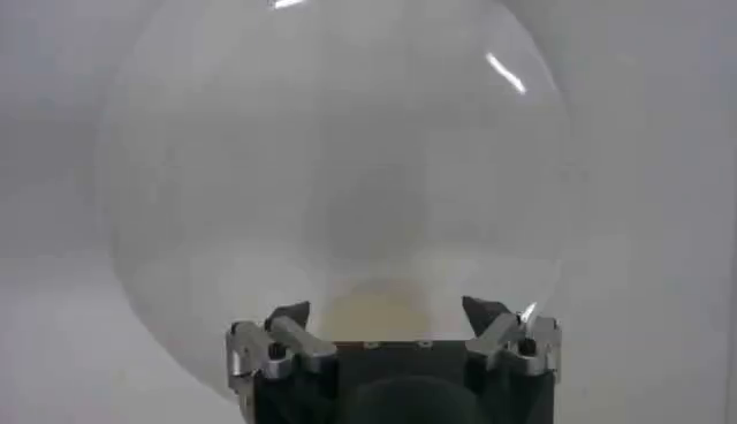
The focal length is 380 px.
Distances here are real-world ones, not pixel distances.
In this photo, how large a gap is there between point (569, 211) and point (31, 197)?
368 mm

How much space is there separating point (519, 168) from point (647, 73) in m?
0.14

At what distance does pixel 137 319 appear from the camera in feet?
0.80

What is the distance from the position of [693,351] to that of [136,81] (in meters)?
0.48

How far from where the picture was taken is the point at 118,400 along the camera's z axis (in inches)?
9.70

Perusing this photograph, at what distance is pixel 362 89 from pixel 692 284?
32.4cm

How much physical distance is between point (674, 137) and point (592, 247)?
4.52 inches

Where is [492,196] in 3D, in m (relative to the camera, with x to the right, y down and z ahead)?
(0.090, -0.016, 0.279)

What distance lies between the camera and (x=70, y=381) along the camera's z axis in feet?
0.79

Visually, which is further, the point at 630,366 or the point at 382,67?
the point at 630,366

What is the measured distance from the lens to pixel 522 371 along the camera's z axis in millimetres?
126

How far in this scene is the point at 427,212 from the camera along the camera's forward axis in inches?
10.73

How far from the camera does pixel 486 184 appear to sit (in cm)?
27.7

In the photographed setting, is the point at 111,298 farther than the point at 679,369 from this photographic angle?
No

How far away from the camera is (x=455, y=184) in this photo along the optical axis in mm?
274

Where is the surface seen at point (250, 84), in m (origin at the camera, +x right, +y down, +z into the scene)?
(-0.078, -0.085, 0.241)

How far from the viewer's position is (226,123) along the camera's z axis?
0.793ft

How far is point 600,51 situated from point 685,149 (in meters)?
0.11

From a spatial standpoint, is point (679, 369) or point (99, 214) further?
point (679, 369)

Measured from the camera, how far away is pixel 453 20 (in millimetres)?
254

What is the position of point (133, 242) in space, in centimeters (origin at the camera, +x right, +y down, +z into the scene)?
(-15.3, 1.6, 23.9)
